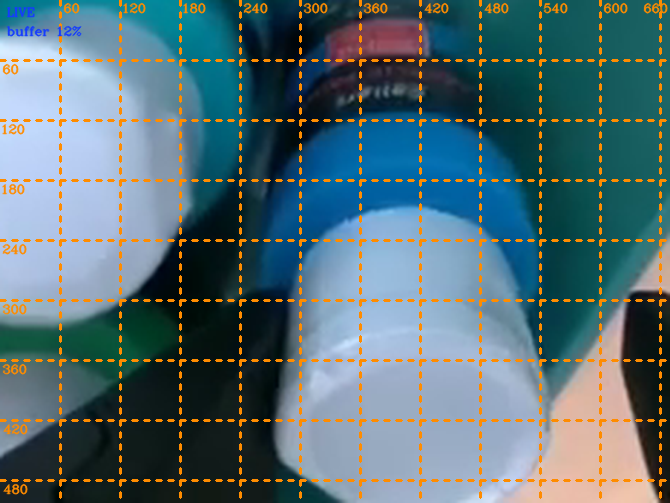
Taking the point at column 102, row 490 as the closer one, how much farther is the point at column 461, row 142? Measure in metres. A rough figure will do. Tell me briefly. 0.04 m farther.
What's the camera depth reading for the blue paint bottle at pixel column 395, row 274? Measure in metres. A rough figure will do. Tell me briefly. 0.09 m.
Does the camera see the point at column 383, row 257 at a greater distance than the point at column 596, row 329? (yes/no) no
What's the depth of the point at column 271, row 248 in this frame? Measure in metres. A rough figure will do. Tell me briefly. About 0.10 m from the camera.
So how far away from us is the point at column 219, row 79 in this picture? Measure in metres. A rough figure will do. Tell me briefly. I'd estimate 0.10 m.
